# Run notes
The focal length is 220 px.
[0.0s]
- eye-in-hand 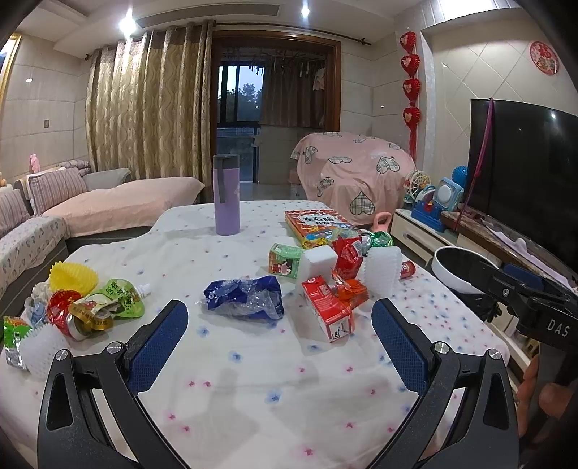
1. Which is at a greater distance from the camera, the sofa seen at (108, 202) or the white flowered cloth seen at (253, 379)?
The sofa
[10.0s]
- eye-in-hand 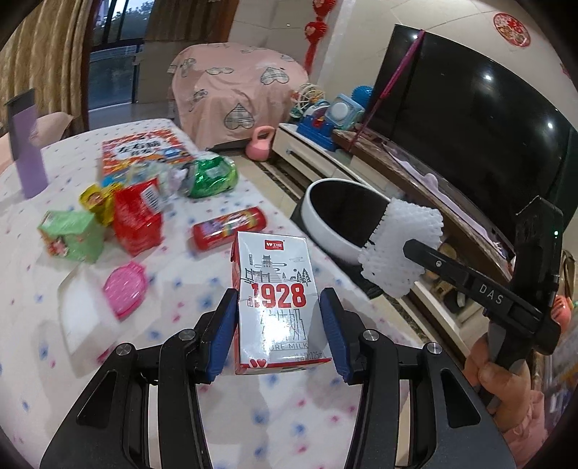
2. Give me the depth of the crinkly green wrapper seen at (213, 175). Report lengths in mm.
325 mm
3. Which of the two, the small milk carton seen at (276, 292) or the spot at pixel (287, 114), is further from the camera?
The spot at pixel (287, 114)
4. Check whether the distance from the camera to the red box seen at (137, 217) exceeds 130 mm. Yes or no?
Yes
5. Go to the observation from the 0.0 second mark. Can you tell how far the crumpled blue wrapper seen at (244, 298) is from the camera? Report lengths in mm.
283 mm
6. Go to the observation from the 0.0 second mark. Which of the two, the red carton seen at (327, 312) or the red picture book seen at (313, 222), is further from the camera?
The red picture book
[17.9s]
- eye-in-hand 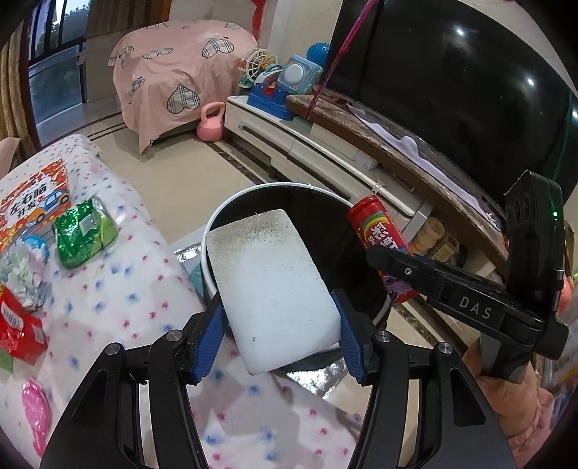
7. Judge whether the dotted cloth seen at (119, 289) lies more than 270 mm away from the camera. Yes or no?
No
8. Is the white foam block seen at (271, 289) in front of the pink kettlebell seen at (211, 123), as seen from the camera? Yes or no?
Yes
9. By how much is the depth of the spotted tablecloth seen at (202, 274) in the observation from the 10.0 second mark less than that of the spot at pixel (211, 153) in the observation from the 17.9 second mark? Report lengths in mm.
1013 mm
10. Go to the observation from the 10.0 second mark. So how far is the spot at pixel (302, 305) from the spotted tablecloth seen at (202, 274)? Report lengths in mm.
146 mm
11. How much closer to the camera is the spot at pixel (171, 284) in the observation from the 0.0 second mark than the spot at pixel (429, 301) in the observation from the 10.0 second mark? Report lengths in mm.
462 mm
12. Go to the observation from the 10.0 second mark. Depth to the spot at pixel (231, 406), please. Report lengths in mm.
138 mm
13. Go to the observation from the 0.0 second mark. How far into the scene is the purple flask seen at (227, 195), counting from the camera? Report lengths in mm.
507 mm
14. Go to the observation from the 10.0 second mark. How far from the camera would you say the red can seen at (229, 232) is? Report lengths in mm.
253 mm
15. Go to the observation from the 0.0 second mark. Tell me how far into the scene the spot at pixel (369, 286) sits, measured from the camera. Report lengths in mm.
350 mm
